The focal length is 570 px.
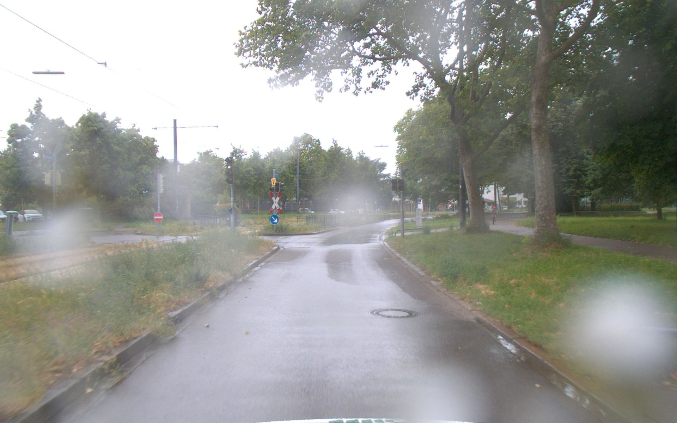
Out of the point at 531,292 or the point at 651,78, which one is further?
the point at 651,78

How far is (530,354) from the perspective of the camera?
647 centimetres

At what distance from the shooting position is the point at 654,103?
2534cm

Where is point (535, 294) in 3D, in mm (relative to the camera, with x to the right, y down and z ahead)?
(3179, 1372, 9440)

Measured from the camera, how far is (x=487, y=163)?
2219 inches

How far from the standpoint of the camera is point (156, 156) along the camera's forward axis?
58574 mm

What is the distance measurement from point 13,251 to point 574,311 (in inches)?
747

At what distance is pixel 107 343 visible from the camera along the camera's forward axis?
5849 millimetres

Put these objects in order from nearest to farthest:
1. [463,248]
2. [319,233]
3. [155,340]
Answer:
[155,340]
[463,248]
[319,233]

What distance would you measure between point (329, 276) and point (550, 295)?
18.9ft

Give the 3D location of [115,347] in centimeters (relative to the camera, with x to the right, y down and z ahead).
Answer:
(-230, 134, 572)

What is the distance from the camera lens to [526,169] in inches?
1898

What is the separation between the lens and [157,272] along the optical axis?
9.39m

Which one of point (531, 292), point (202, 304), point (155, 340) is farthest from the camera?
point (531, 292)

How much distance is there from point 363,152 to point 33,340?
6251 centimetres

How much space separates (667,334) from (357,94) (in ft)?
62.2

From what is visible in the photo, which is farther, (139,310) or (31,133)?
(31,133)

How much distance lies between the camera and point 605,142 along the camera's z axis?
21547 mm

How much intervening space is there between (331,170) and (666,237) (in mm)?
37508

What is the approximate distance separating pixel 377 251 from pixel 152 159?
139 feet

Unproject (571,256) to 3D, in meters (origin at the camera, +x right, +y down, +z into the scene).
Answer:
(5.53, 1.11, 13.83)

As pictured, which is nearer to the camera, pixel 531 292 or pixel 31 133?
pixel 531 292

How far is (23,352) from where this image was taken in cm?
446
